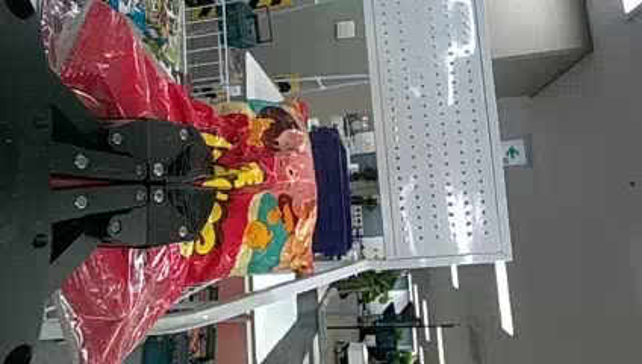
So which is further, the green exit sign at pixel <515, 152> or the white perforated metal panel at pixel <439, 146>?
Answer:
the green exit sign
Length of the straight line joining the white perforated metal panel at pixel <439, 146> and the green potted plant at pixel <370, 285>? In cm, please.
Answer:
roughly 850.6 cm
